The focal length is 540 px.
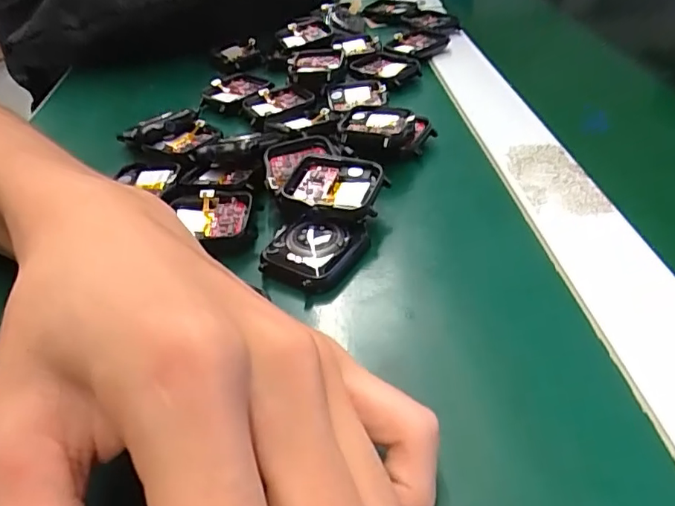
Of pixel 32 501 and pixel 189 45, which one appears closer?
pixel 32 501

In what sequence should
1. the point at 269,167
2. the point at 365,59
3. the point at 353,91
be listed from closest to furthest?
the point at 269,167
the point at 353,91
the point at 365,59

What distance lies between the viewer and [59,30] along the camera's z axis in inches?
16.69

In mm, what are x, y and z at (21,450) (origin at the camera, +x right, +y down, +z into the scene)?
(-68, 43, 114)

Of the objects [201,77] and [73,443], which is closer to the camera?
[73,443]

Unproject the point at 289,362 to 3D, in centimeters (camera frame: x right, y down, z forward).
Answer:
(-1.0, 2.4, 11.6)

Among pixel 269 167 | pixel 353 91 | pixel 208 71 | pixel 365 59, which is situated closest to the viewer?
pixel 269 167

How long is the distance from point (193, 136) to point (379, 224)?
14.9cm

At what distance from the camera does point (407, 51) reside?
40.8cm

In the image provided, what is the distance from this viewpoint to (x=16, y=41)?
444 millimetres

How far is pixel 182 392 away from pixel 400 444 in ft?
0.230

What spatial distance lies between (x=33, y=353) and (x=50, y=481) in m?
0.029

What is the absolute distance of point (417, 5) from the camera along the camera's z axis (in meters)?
0.506

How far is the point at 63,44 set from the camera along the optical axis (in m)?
0.440

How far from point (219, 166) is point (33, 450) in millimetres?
192

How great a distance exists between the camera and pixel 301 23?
1.431 feet

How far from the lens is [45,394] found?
120 mm

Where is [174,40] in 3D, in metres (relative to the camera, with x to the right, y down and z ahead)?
(-0.127, -0.166, 0.417)

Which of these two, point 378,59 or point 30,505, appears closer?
point 30,505

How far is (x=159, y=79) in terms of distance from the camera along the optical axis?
46.4 centimetres

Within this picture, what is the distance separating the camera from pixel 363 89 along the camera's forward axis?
35.5cm

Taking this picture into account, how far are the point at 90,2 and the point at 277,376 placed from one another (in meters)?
0.414
